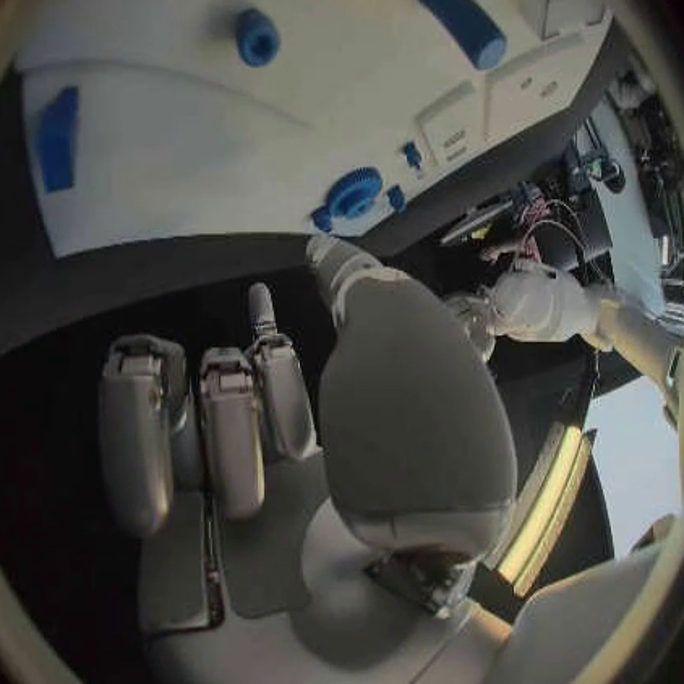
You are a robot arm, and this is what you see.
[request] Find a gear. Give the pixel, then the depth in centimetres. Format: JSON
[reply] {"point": [354, 196], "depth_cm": 20}
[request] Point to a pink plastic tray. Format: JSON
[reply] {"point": null}
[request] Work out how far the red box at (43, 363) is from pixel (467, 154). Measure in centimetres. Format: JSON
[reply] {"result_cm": null}
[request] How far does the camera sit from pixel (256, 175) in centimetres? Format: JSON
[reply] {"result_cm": 13}
